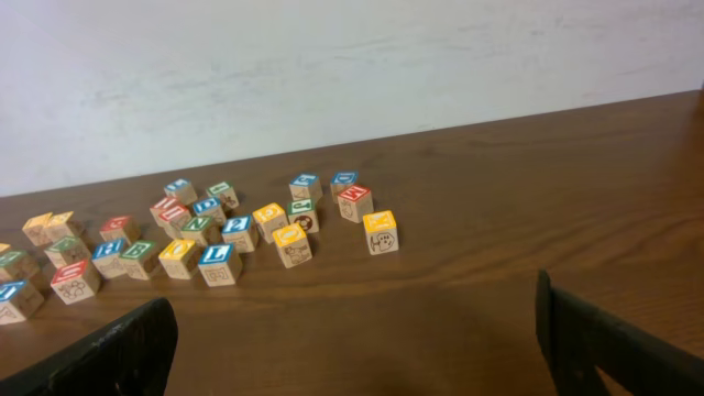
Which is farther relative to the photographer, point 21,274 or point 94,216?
point 94,216

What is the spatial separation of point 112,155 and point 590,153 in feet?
2.482

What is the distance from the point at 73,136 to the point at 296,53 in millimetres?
420

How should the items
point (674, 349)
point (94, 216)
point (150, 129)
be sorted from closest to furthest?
point (674, 349) < point (94, 216) < point (150, 129)

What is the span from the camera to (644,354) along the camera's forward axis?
0.201ft

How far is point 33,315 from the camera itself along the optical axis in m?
0.371

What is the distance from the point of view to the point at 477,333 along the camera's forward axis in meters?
0.267

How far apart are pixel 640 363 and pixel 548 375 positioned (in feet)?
0.683

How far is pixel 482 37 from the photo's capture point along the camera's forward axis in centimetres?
54.3

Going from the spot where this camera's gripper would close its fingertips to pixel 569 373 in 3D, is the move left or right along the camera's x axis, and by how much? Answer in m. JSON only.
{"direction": "right", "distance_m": 0.052}

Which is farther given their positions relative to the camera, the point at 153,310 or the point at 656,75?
the point at 656,75

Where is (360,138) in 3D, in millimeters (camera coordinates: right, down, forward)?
(20, -101, 621)

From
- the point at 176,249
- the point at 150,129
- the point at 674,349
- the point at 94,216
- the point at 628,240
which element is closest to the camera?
the point at 674,349

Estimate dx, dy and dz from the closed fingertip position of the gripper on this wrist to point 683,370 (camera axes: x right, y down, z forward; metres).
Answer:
(0.053, -0.008, -0.039)

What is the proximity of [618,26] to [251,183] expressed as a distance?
24.03 inches

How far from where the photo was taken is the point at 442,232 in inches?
14.77

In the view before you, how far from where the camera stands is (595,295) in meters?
0.278

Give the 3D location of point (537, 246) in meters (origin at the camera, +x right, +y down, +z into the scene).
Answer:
(0.178, 0.048, 0.335)

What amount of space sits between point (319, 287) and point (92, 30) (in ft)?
1.715

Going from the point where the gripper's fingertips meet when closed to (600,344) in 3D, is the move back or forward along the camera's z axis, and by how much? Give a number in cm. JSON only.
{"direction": "back", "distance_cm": 2.4}

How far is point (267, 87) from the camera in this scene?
573 mm

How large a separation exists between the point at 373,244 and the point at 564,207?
211 millimetres

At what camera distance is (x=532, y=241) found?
1.121ft

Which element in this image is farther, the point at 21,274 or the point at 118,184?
the point at 118,184

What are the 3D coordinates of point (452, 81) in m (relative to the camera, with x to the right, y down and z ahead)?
(0.168, -0.185, 0.575)

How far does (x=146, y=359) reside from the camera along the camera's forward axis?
0.260 ft

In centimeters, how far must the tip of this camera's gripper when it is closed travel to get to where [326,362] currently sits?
19.6
